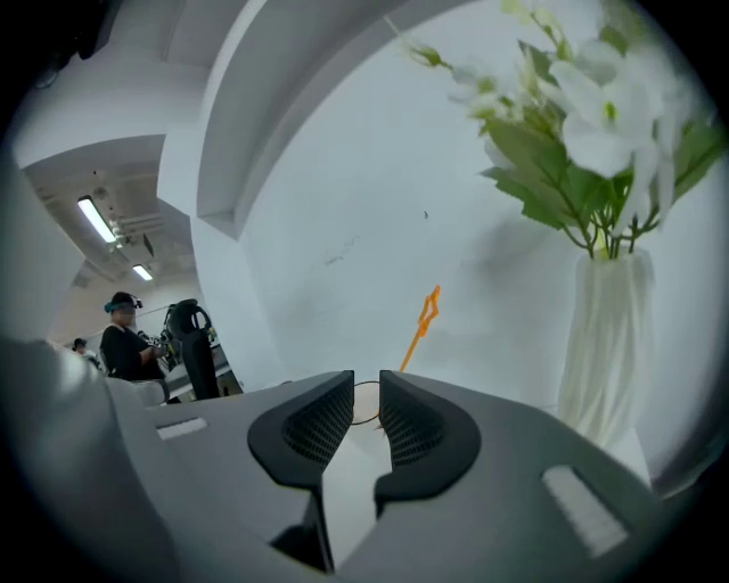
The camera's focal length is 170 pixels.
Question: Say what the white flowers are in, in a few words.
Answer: a white, ridged vase

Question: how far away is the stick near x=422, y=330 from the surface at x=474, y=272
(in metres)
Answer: ~0.103 m

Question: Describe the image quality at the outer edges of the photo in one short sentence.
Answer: The edges are dark and blurry, with the black rim of a wide-angle lens showing in the corners.

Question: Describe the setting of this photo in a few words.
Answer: an indoor room with white walls

